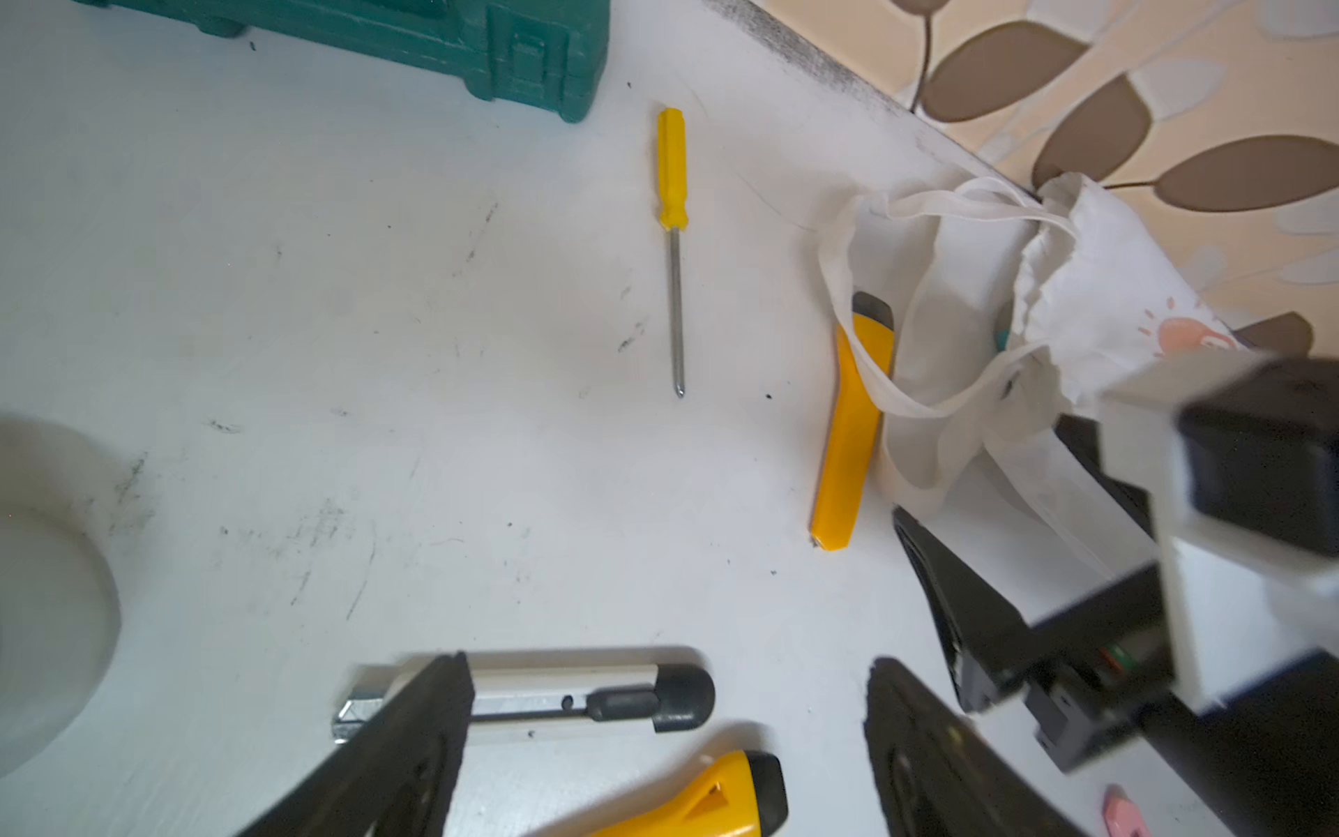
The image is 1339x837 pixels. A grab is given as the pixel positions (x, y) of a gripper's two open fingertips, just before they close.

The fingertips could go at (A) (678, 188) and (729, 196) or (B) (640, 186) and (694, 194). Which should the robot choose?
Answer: B

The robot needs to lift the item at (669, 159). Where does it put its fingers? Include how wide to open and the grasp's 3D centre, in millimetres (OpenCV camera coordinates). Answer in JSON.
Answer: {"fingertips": [[640, 187], [695, 193]], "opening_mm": 36, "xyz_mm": [0, -129, 284]}

